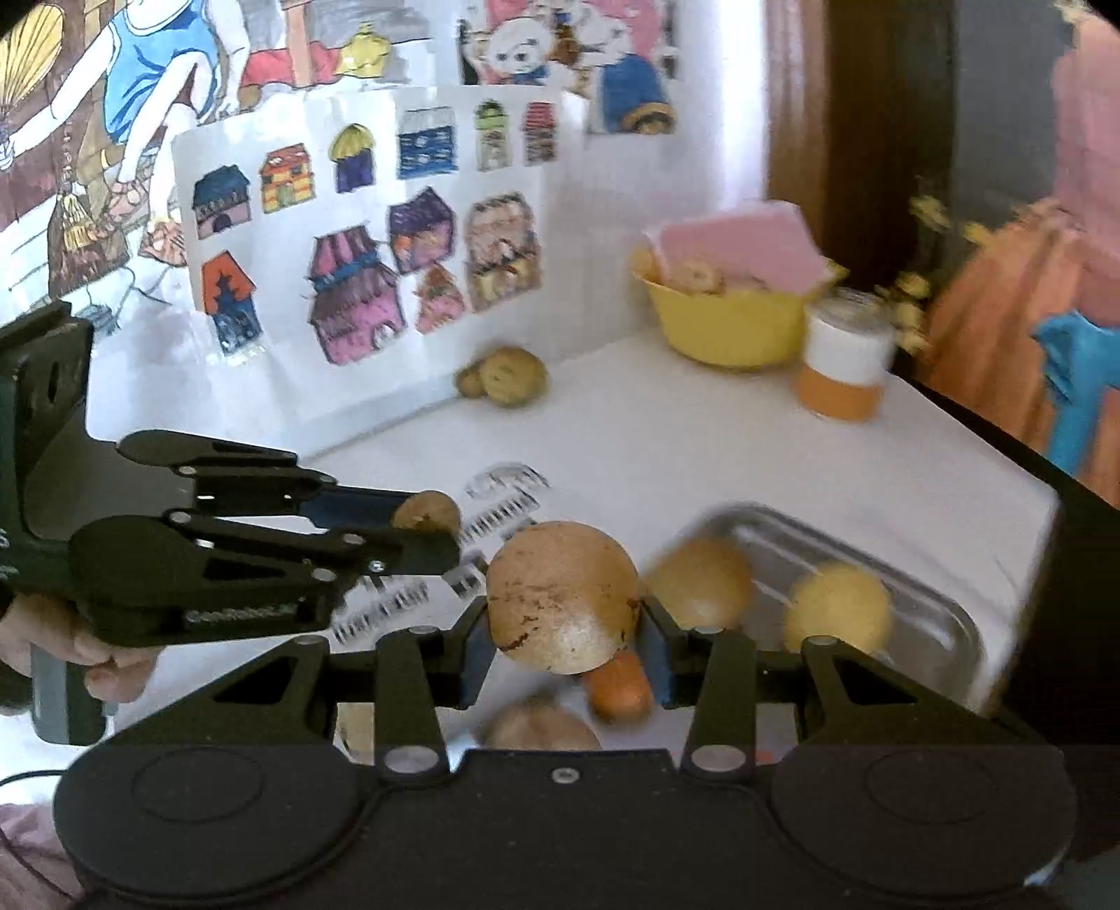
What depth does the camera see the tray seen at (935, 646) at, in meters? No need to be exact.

Approximately 0.24 m

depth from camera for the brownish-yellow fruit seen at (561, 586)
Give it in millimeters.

Approximately 123 mm

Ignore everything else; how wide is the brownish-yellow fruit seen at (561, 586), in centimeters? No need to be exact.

Approximately 4 cm

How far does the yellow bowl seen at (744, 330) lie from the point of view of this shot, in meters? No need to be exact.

Approximately 0.45 m

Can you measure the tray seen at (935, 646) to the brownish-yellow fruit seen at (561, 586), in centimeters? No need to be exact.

Approximately 26 cm

